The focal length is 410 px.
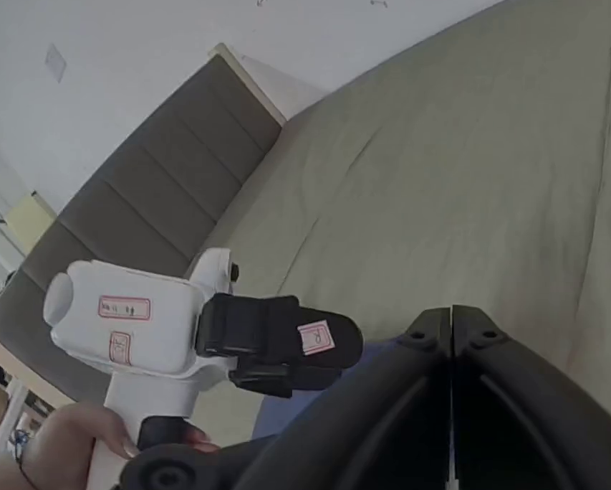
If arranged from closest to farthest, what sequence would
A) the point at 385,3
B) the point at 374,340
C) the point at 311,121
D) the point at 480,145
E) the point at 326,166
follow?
1. the point at 374,340
2. the point at 480,145
3. the point at 326,166
4. the point at 385,3
5. the point at 311,121

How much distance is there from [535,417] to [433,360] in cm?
2.8

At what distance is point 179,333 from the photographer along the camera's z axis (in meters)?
0.260

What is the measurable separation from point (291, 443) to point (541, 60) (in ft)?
2.220

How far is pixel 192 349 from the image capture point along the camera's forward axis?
25.8 centimetres

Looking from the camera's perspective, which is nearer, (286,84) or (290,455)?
(290,455)

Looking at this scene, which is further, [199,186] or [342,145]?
[199,186]

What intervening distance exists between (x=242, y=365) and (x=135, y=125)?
6.745ft

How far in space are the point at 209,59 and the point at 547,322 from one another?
1.335 meters

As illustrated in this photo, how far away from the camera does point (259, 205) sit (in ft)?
3.352

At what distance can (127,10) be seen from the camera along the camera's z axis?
1.438 meters

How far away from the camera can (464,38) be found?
2.670 ft

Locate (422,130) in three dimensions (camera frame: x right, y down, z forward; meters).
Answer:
(0.199, -0.198, 0.665)

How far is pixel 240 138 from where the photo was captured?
4.389 ft

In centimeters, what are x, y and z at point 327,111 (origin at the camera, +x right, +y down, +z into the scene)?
(5.6, -38.7, 116.0)

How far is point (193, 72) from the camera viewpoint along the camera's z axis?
1.538 meters

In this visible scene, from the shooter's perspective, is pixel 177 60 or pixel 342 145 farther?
pixel 177 60

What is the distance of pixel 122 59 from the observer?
5.478 feet

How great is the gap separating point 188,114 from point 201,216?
0.314 m

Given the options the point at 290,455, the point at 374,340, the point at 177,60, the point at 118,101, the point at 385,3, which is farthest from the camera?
the point at 118,101

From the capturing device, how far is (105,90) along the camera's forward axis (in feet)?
6.232

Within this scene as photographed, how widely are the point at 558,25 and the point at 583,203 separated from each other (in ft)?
1.512

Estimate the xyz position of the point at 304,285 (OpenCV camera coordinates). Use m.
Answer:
(-0.004, 0.060, 0.623)
